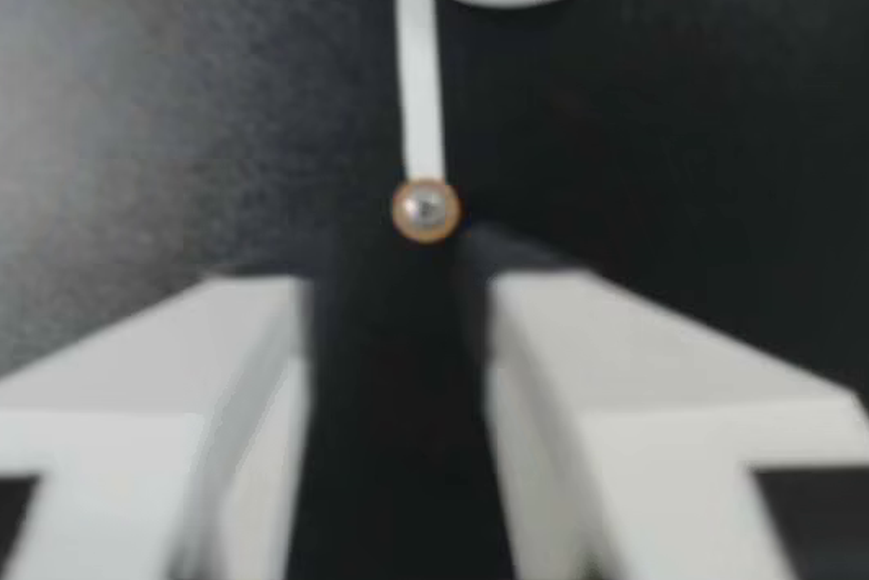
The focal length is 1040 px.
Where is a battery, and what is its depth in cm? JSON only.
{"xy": [426, 210], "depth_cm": 23.1}
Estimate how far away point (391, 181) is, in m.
0.278
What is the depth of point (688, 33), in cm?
27.4
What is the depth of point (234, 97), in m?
0.280
